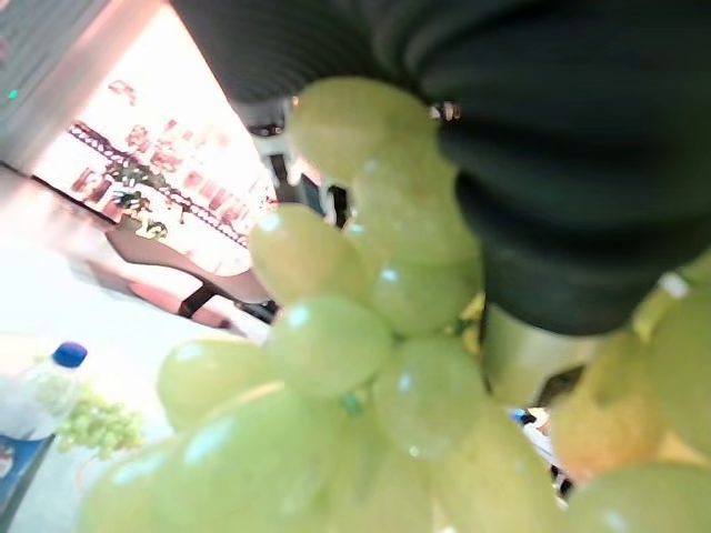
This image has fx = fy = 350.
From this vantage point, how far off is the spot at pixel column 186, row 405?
Roughly 6.8 cm from the viewpoint.

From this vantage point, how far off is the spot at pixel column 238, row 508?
Roughly 5.1 cm from the viewpoint.

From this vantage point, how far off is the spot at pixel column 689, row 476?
Roughly 6.2 cm from the viewpoint.

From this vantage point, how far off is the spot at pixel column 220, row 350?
Roughly 7.7 cm from the viewpoint.

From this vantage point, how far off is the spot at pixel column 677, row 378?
Roughly 5.4 cm from the viewpoint.

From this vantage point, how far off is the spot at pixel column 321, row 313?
Roughly 6.1 cm from the viewpoint.

